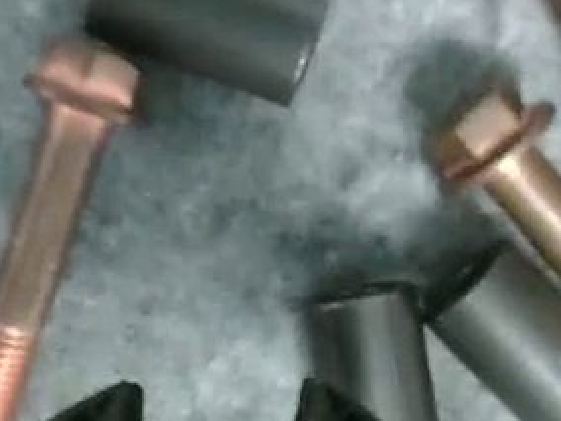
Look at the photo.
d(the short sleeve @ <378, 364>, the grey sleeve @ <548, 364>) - 2.4 centimetres.
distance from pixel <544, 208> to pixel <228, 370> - 5.5 centimetres.
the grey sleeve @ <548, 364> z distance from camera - 13.2 centimetres.
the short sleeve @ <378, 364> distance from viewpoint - 13.3 centimetres.
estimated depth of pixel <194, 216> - 14.5 centimetres.
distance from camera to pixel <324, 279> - 14.5 centimetres.
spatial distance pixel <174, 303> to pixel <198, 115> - 3.1 centimetres.
